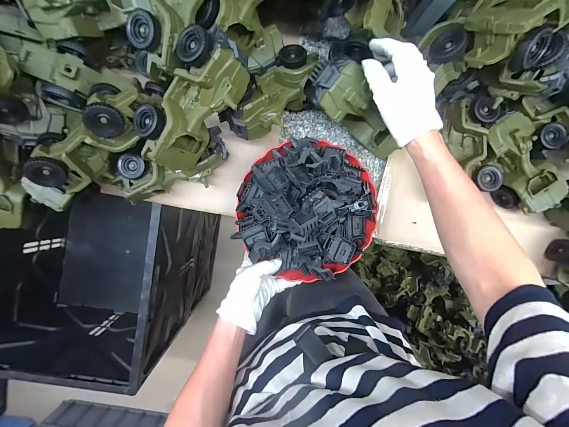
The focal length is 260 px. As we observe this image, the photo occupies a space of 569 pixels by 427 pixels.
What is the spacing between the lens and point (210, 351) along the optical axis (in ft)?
1.233

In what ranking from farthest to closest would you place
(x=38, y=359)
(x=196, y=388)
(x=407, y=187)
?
(x=38, y=359) → (x=407, y=187) → (x=196, y=388)

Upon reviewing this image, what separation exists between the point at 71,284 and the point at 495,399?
106.3 centimetres

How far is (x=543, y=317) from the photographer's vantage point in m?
0.239

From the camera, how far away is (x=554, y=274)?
50.2cm

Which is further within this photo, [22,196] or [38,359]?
[38,359]

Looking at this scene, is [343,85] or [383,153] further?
[383,153]

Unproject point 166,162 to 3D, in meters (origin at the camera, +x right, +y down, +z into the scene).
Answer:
(-0.162, -0.071, 0.362)

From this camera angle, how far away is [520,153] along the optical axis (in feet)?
1.446

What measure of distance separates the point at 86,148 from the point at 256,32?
0.299 meters

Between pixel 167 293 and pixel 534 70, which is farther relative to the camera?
pixel 167 293

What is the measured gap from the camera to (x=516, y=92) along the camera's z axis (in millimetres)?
391

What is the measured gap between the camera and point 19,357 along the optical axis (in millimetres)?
594

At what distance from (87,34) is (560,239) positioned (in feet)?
2.892

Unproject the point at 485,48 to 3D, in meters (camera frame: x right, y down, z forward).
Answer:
(0.260, -0.214, 0.341)

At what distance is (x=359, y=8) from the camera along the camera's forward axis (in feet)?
1.213

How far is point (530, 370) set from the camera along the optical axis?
0.711ft

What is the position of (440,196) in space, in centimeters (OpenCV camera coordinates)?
(19.7, -2.1, 33.3)

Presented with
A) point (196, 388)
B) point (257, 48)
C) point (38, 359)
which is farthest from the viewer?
point (38, 359)

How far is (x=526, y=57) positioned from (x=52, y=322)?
3.982 feet

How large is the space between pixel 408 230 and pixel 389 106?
0.260 meters

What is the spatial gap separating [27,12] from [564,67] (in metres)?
0.704

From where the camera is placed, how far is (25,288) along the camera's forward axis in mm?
733
